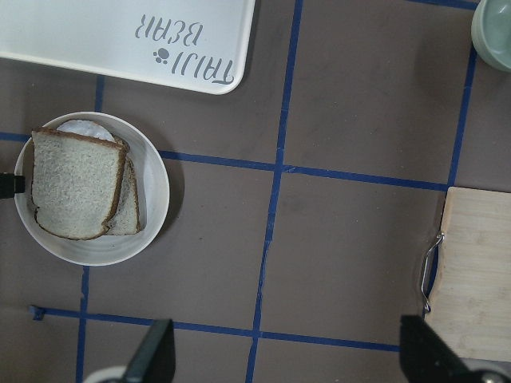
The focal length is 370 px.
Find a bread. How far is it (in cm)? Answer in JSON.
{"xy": [78, 169], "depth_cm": 45.4}
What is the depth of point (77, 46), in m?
0.474
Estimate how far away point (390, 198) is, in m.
0.505
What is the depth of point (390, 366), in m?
0.536
